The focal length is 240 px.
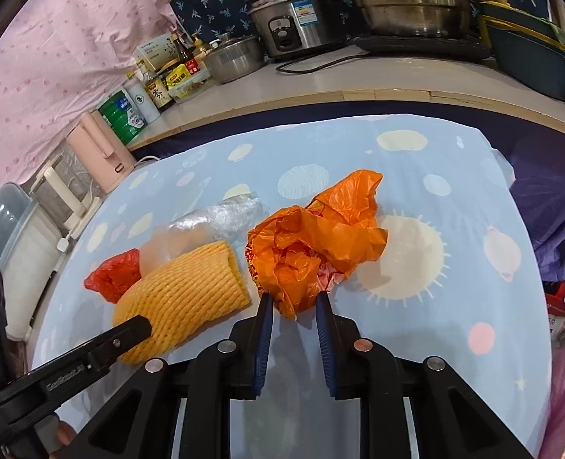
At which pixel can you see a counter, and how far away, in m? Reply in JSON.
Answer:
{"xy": [332, 81], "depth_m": 0.318}

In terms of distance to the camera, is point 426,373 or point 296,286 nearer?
point 426,373

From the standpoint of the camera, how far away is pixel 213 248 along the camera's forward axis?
17.7 cm

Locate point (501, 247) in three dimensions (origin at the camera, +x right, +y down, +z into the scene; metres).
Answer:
(0.153, 0.011, 0.116)

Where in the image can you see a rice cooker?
(289, 18)

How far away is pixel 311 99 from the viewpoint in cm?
30.6

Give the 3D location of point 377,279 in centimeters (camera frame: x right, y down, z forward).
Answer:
(5.8, 3.1, 13.8)

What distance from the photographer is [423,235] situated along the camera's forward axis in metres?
0.14

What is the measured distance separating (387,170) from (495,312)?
14.3 cm

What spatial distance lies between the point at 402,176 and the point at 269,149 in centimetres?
15.8

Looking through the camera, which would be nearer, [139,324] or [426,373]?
[426,373]

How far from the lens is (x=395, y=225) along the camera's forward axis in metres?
0.15

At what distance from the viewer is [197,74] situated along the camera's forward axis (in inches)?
24.74

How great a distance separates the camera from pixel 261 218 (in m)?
0.20

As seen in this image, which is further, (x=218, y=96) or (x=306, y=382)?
(x=218, y=96)

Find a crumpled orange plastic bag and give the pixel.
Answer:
(316,237)

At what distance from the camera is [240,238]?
19.8 centimetres

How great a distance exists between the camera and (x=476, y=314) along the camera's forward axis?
0.330ft

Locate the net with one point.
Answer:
(188,286)

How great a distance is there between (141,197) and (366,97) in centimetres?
36.9

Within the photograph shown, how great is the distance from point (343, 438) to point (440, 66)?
1.591 ft
